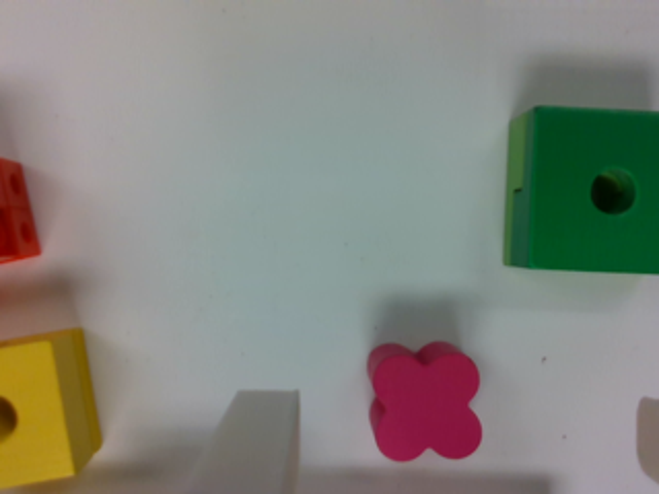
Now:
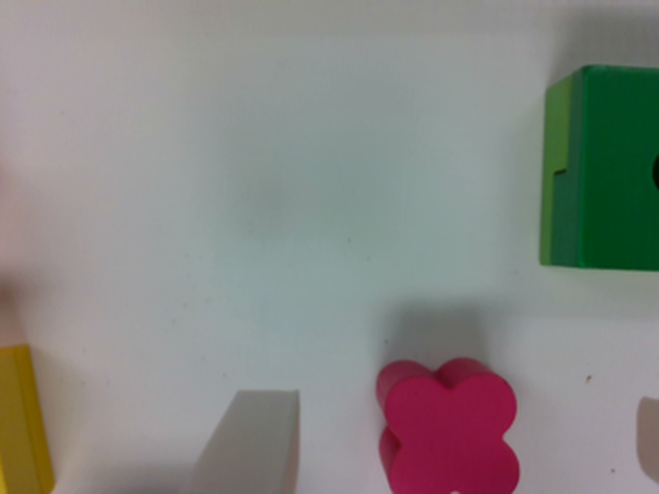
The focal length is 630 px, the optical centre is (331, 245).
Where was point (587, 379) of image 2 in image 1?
[543, 360]
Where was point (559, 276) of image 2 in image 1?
[519, 275]
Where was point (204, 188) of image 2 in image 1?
[227, 200]
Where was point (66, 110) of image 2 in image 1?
[114, 135]
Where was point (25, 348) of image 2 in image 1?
[80, 331]
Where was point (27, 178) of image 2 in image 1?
[82, 191]
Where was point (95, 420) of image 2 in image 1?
[136, 391]
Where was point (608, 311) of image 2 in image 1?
[560, 304]
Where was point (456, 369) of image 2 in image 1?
[432, 350]
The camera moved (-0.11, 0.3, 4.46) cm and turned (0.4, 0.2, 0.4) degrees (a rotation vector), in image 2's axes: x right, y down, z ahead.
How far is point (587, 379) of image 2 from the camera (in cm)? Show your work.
In image 1: (543, 360)
Lens distortion: small
With the camera's turn undone = (543, 360) rotated by (-0.4, -0.2, -0.4) degrees = (542, 363)
Parallax in x = 542 − 587 = -45 px
Pixels from centre = 542 − 331 = 211 px
Depth = (focal length × move right − pixels from centre × move ahead) ÷ parallax = (630 × (-0.11) − 211 × 4.46) ÷ (-45) = (-69.3 − 941.06) ÷ (-45) = -1010.36 ÷ (-45) = 22.5 cm
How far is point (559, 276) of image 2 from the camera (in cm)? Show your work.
In image 1: (519, 275)
Lens distortion: small
With the camera's turn undone = (519, 275) rotated by (-0.4, -0.2, -0.4) degrees = (517, 278)
Parallax in x = 517 − 559 = -42 px
Pixels from centre = 517 − 331 = 186 px
Depth = (focal length × move right − pixels from centre × move ahead) ÷ parallax = (630 × (-0.11) − 186 × 4.46) ÷ (-42) = (-69.3 − 829.56) ÷ (-42) = -898.86 ÷ (-42) = 21.4 cm
